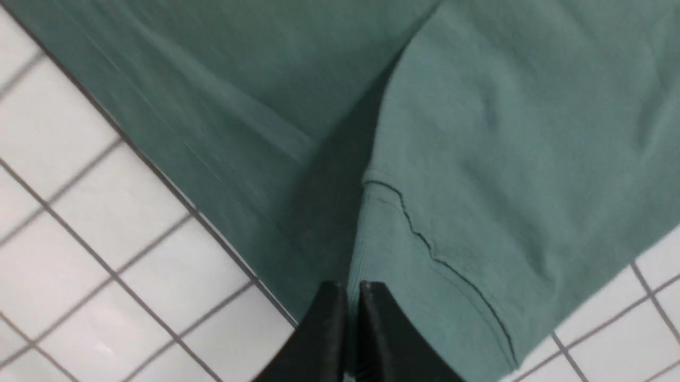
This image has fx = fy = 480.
In this image, the depth of pixel (166, 263) is roughly 210 mm.
Along the viewing axis, pixel (35, 315) lies beyond pixel (601, 26) by 29 mm.
Pixel (5, 187) lies at roughly 194 mm from the camera.
Pixel (96, 97) has a depth from the camera of 184 mm.
The distance between the lens and pixel (606, 90) is 190 mm.
